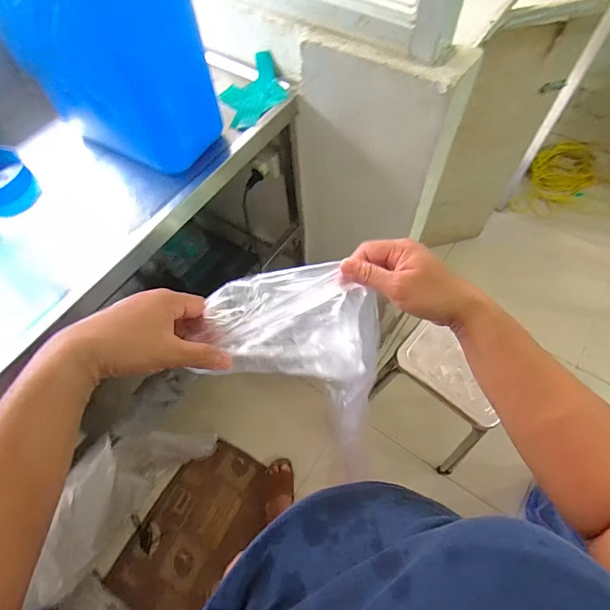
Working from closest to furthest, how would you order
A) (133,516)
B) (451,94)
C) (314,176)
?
(451,94) < (314,176) < (133,516)

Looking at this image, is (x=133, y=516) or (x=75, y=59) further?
(x=133, y=516)

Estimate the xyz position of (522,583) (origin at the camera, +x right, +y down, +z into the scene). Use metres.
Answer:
(0.101, 0.129, 0.178)

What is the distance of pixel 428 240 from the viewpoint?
4.974 feet

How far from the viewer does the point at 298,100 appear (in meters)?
0.779

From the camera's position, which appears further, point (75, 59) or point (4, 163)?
point (4, 163)

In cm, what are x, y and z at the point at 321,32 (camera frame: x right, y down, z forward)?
(2.9, -48.5, 68.4)

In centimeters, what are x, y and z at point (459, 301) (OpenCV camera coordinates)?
(13.7, -0.3, 34.1)

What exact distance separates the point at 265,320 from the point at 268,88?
0.620m

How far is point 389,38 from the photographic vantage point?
62.6cm

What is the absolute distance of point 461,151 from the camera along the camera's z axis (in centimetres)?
121.6

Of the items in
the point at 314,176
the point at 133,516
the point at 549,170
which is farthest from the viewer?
the point at 549,170

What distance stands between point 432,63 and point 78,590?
5.108 feet

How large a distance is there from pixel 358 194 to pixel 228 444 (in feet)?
2.974

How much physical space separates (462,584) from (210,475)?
120.8 cm

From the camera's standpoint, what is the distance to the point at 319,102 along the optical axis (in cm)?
76.3

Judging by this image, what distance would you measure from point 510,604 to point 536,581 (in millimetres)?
17

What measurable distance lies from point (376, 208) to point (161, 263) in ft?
2.265

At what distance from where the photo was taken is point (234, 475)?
124.9 cm

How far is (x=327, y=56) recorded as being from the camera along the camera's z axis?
673 mm

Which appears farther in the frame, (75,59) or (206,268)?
(206,268)

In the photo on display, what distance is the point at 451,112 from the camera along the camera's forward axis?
0.656 metres

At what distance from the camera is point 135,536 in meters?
1.193
